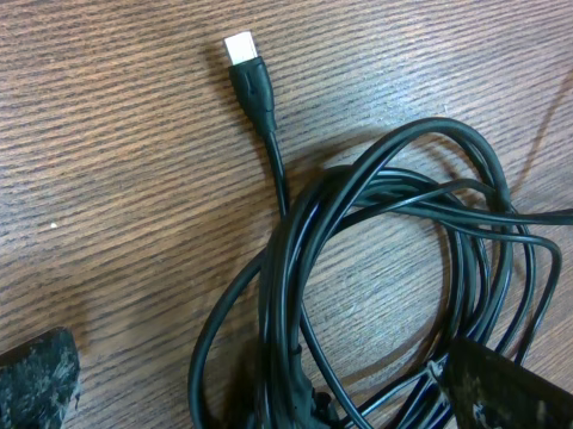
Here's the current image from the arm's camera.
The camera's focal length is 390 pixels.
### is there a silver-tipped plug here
Yes

